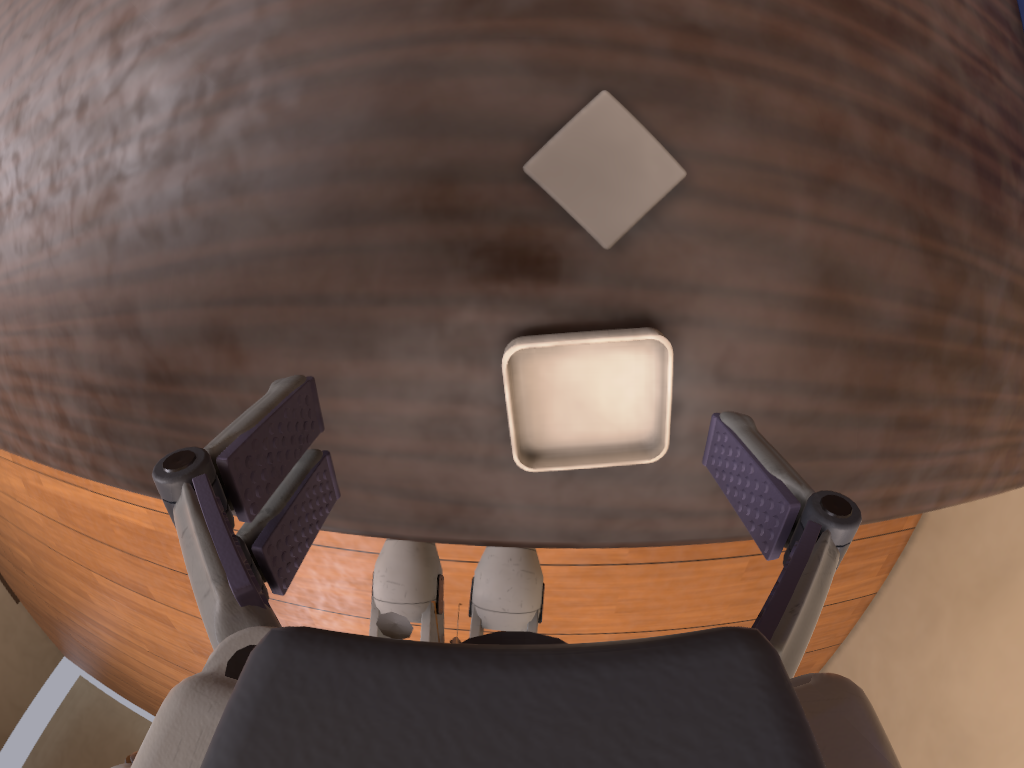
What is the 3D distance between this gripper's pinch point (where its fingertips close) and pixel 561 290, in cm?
8.4

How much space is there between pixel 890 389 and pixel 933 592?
1.817 metres

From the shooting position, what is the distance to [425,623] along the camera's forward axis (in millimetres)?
560

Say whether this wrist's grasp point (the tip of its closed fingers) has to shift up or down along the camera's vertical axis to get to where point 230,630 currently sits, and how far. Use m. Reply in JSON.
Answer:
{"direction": "down", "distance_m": 0.017}

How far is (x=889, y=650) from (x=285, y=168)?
2.368 m

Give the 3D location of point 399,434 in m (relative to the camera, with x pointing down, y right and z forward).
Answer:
(0.026, -0.058, 0.223)

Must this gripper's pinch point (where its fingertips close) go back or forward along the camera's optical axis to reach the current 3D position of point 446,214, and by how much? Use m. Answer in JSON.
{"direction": "forward", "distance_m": 0.047}

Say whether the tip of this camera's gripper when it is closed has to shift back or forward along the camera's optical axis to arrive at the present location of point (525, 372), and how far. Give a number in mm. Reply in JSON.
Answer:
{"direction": "forward", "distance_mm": 71}

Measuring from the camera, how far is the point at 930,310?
0.174 metres

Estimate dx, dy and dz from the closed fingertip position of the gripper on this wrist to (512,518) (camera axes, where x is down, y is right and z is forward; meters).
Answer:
(0.058, -0.001, 0.109)

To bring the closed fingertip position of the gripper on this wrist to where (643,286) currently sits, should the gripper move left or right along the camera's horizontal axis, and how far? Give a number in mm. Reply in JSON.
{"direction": "right", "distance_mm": 57}

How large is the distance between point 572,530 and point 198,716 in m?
0.230

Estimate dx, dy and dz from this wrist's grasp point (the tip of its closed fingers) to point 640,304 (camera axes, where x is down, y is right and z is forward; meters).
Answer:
(-0.053, 0.056, 0.058)

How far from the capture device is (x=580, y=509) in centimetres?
23.6

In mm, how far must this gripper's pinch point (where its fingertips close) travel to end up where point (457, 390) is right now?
86

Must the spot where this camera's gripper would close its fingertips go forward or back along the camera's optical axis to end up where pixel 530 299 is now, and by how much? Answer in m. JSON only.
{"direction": "forward", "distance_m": 0.060}

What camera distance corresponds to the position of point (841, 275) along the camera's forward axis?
0.571 feet

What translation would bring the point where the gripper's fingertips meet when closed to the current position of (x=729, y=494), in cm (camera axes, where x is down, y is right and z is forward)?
(1.4, 6.1, -1.8)

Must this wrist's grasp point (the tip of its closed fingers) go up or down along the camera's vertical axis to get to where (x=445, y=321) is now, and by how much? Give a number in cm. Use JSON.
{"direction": "up", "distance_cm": 4.6}

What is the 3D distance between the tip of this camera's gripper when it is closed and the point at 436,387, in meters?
0.090
